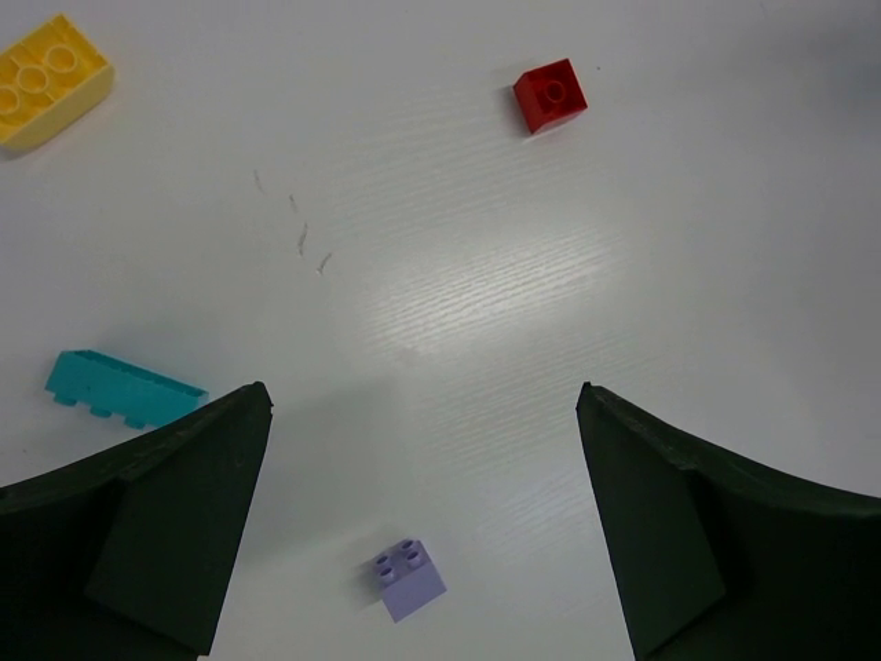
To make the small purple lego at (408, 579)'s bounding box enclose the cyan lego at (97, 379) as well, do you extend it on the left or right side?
left
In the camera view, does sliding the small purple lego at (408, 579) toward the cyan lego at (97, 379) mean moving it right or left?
left
